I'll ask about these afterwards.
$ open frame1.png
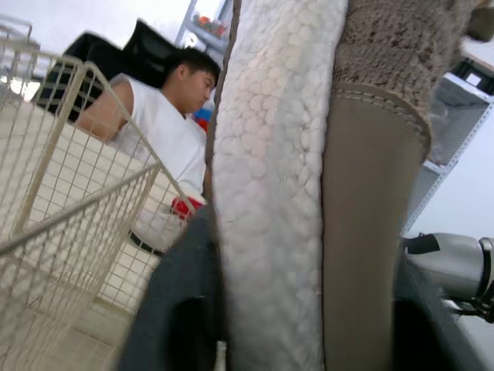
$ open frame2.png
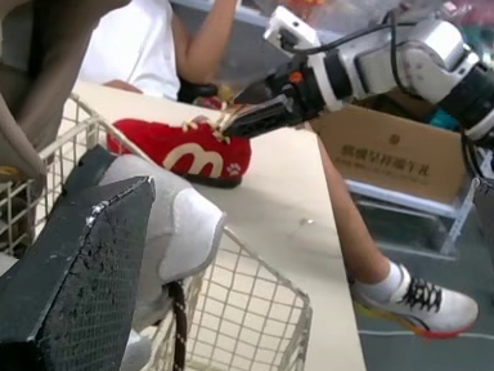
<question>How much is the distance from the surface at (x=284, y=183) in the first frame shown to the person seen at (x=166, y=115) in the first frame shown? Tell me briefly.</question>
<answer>Approximately 105.1cm.</answer>
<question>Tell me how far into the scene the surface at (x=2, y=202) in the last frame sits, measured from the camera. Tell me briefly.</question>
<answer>Close to 19.0cm.</answer>
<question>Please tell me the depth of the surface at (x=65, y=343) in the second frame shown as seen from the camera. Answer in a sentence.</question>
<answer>Its depth is about 6.6cm.</answer>
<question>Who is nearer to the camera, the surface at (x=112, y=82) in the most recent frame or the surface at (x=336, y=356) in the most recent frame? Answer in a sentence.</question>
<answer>That would be the surface at (x=336, y=356) in the most recent frame.</answer>
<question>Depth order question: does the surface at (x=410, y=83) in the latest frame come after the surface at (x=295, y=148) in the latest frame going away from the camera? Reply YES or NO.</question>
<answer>NO</answer>
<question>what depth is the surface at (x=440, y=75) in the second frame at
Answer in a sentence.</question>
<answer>The camera is 43.5cm from the surface at (x=440, y=75) in the second frame.</answer>
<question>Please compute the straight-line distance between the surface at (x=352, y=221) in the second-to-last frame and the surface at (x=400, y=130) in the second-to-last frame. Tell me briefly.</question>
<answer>Around 2.1cm.</answer>
